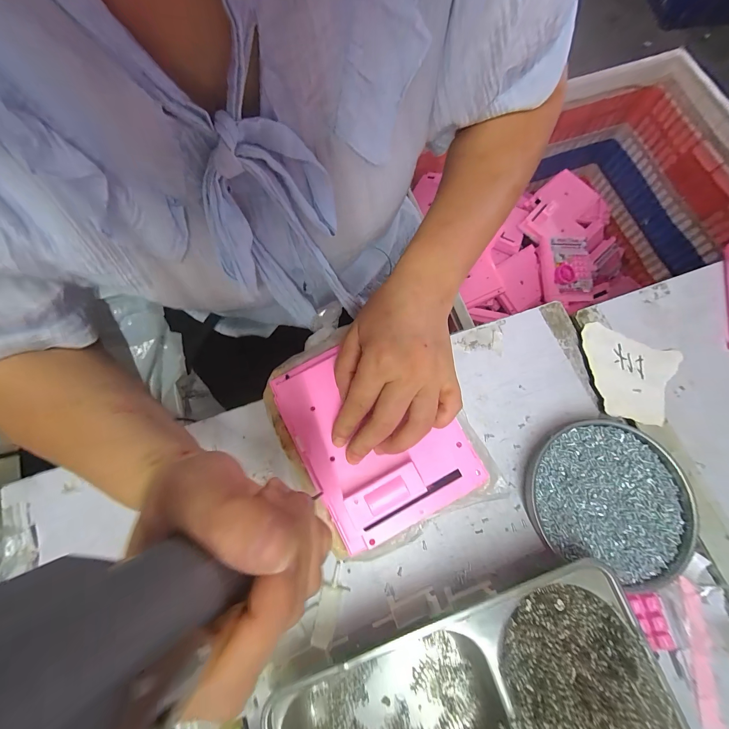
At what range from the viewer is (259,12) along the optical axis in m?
0.141

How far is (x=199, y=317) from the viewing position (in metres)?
0.381

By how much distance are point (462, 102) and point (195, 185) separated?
20.3cm

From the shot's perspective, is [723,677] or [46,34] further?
[723,677]

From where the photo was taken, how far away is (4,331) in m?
0.201

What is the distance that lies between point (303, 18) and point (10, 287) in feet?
0.751

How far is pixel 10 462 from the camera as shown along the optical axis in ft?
1.075

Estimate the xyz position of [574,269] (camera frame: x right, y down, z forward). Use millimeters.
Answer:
(502, -227, 744)

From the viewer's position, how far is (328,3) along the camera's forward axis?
0.145 metres

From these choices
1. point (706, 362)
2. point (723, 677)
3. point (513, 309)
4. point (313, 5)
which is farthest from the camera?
point (513, 309)

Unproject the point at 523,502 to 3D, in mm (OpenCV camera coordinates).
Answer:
(150, 130, 293)

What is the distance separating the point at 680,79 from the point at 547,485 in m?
1.127

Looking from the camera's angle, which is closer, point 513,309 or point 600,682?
point 600,682

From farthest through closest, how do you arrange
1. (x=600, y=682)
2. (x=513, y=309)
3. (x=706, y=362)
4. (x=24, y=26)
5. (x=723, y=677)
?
(x=513, y=309) > (x=706, y=362) > (x=723, y=677) > (x=600, y=682) > (x=24, y=26)

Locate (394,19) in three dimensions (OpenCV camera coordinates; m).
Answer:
(0.016, -0.180, 0.162)

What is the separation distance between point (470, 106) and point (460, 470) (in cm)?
28.4

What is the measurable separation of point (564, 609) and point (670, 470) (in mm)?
161

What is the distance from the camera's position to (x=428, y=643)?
0.849 feet

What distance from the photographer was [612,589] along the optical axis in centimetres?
23.9

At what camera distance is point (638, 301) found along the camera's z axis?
0.340 m

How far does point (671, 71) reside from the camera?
77.7 centimetres

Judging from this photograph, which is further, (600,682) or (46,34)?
(600,682)

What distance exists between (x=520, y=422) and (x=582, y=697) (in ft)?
0.649
